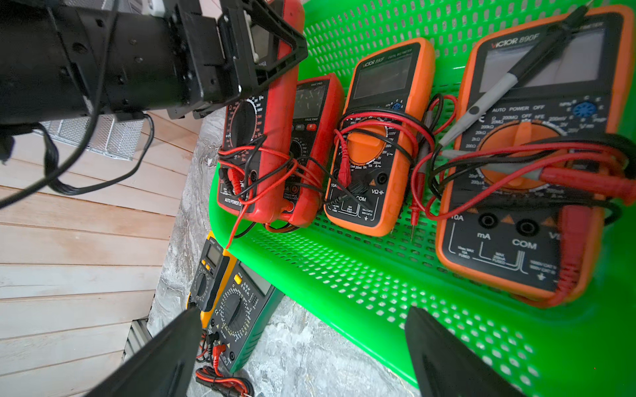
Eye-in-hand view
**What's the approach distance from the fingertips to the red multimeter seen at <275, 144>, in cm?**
12.2 cm

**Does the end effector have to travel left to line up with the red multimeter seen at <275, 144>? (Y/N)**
Y

